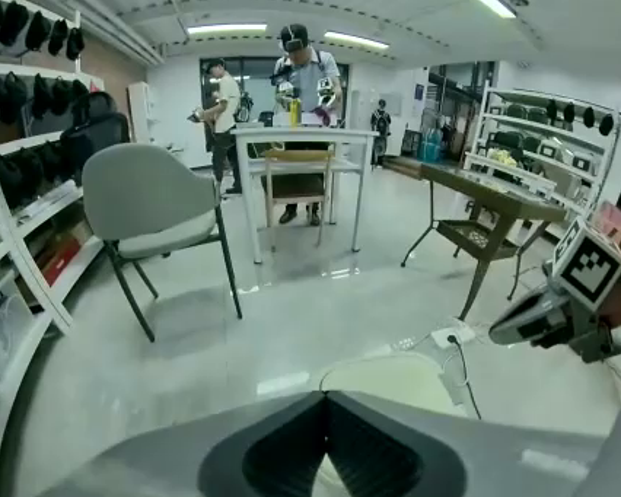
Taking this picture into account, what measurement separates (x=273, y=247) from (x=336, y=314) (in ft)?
2.31

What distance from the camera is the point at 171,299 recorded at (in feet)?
3.53

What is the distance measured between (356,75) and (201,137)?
341.7 cm

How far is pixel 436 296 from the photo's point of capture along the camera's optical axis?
111.7cm

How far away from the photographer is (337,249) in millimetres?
1548

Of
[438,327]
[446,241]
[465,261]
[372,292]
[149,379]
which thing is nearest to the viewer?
[149,379]

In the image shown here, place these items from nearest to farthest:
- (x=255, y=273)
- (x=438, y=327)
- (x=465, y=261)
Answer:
(x=438, y=327) < (x=255, y=273) < (x=465, y=261)

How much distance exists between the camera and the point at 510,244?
0.99 metres

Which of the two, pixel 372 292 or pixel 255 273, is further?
pixel 255 273

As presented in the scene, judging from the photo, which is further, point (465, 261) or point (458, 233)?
point (465, 261)

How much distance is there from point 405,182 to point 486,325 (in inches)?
127.46

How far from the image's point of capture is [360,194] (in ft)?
4.42

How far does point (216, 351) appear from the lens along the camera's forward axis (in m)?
0.81

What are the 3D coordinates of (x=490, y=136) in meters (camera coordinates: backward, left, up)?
(-2.502, -2.532, 1.696)

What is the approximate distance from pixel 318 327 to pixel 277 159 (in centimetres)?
85.0

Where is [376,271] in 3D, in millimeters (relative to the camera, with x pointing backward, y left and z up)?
(-1319, -410, -140)

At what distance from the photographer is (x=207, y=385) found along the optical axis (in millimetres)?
678

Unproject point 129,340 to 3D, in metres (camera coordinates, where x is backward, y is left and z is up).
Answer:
(-0.820, 0.872, -0.409)

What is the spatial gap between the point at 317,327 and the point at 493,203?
35.48 inches

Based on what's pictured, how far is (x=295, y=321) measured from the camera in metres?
0.97

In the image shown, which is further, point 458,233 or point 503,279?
point 503,279

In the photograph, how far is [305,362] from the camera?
2.572ft

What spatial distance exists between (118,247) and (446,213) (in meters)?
2.90
